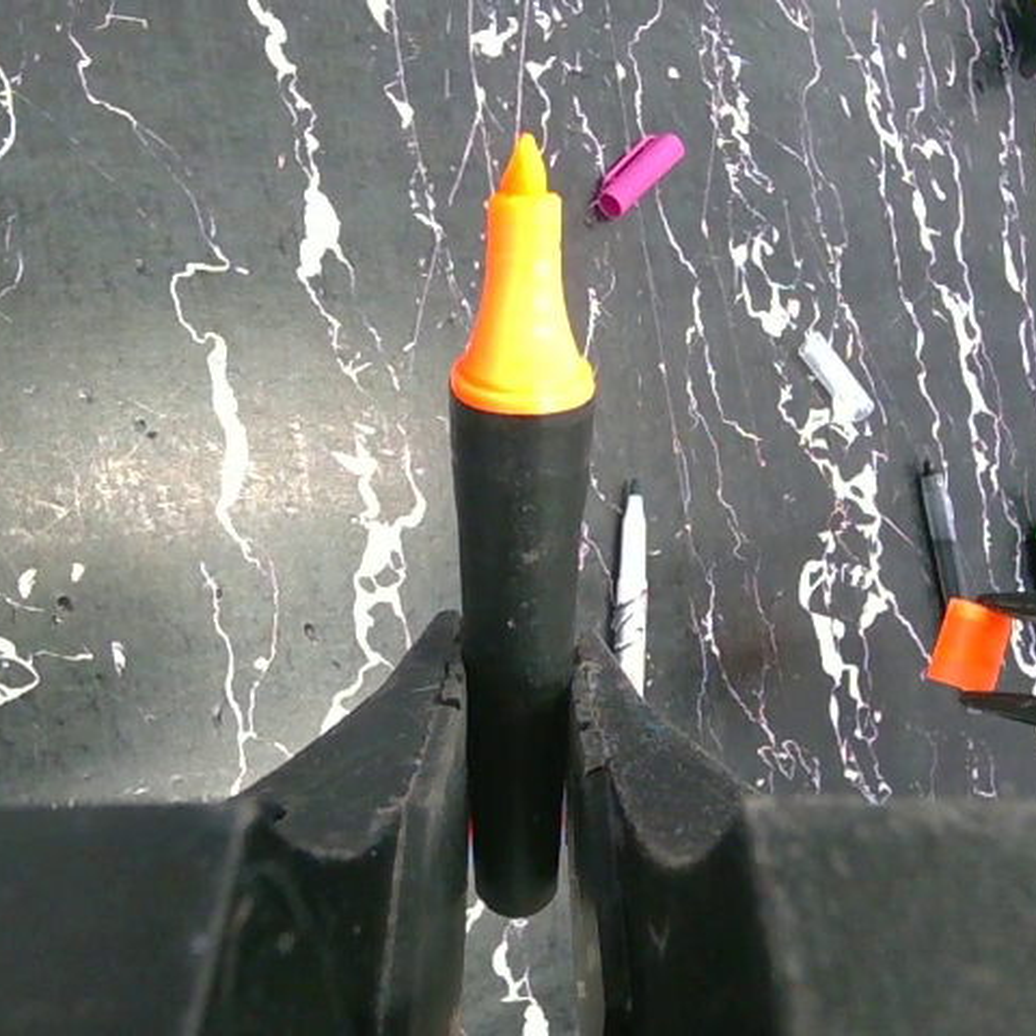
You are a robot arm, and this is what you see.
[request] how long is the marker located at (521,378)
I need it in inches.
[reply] approximately 3.9 in
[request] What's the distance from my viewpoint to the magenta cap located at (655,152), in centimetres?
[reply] approximately 33.8 cm
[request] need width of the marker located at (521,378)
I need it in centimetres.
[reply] approximately 1.4 cm
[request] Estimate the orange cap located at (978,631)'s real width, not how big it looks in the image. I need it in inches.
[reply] approximately 1.0 in
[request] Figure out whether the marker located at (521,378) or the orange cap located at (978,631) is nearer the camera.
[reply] the marker
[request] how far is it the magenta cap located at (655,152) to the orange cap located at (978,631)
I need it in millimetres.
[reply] approximately 209 mm
